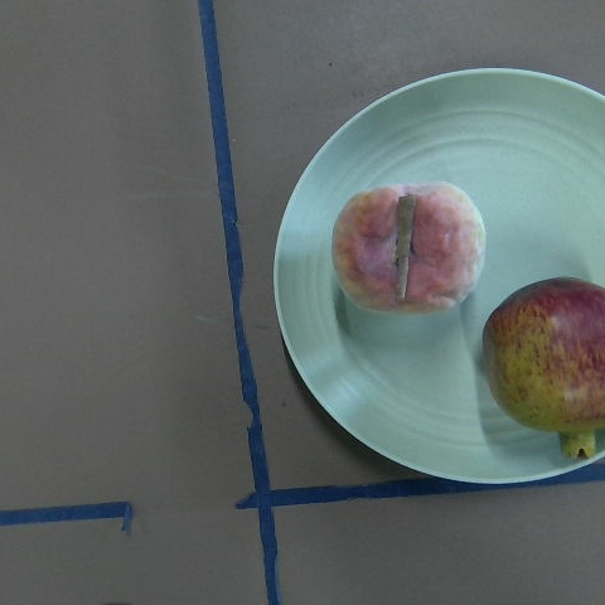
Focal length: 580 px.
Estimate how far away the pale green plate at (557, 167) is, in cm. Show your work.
Physical span ≈ 22.6 cm
Edges: (467, 71), (467, 480)
Span in pixels = 480 - 71 = 409 px
Depth = focal length × physical span / span in pixels = 580 × 22.6 / 409 = 32.0 cm
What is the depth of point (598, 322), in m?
0.26
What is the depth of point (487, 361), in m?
0.30
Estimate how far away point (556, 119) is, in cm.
32.7
